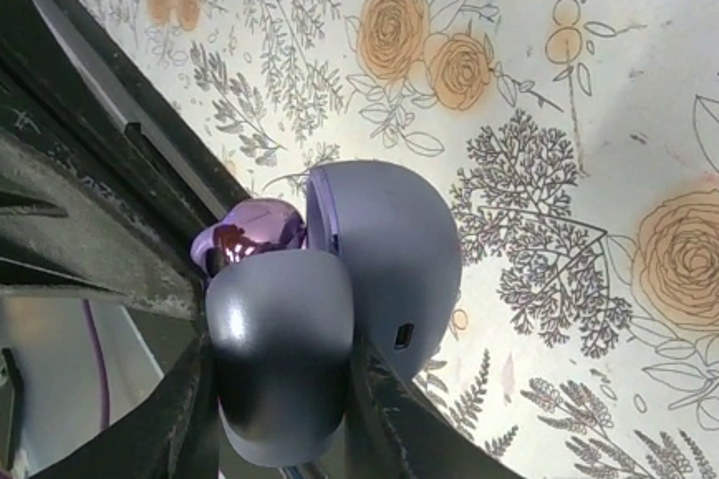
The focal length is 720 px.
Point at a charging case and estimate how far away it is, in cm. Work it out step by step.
Location: (380, 221)
Edge pixels: (340, 163), (441, 335)
Apparent size = √((441 - 340)² + (335 - 163)²) = 199 px
Actual size ≈ 3.9 cm
Depth = focal length · actual size / apparent size = 720 · 3.9 / 199 = 14.1 cm
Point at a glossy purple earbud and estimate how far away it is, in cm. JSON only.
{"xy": [257, 229], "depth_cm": 14.2}
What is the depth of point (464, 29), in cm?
25.4
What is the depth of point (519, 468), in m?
0.252
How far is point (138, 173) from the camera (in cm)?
15.5
